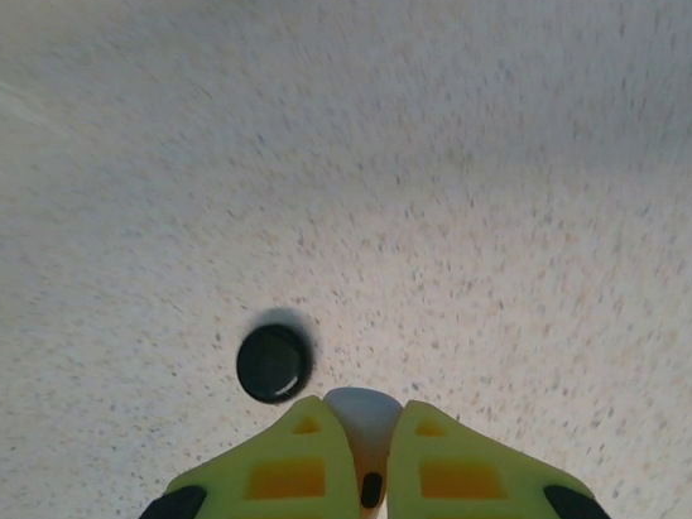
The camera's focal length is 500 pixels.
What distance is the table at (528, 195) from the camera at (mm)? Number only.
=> 287
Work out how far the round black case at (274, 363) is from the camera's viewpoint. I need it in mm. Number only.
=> 299
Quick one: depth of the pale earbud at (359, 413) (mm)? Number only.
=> 87
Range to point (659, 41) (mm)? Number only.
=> 278
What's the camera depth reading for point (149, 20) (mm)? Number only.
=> 411
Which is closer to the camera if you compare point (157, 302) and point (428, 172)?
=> point (428, 172)
